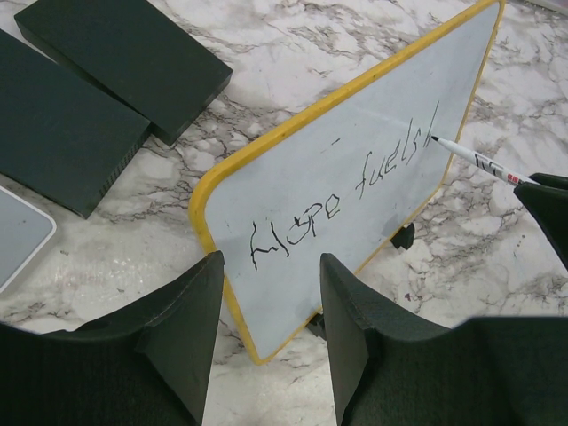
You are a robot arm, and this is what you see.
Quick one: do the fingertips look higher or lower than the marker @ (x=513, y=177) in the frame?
Lower.
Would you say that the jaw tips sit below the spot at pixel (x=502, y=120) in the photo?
Yes.
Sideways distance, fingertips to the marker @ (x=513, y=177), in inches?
7 inches right.
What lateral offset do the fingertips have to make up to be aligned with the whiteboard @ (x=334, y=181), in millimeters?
37 millimeters right.
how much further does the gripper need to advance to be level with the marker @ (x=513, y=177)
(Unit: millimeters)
~115 millimeters.
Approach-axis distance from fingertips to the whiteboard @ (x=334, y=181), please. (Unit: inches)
~3 inches.
